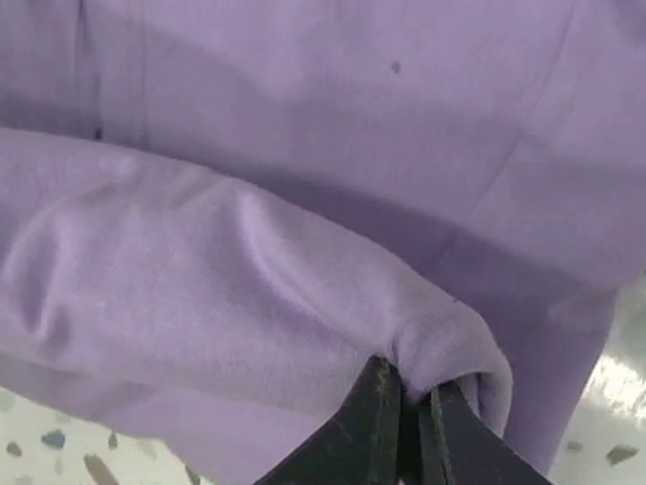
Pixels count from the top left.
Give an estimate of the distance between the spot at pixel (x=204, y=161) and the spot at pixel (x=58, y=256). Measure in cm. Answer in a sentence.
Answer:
They're about 8.9cm apart.
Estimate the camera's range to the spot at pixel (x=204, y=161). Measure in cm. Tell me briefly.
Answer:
About 27.1cm from the camera.
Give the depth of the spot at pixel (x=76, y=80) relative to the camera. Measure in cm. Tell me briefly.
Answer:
Depth: 29.7cm.
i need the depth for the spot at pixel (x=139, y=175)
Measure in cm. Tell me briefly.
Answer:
20.2cm or so.
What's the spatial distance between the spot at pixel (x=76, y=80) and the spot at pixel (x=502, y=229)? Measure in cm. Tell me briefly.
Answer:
Looks like 18.2cm.
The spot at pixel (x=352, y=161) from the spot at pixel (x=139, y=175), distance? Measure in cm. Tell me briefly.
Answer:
Best guess: 7.2cm.
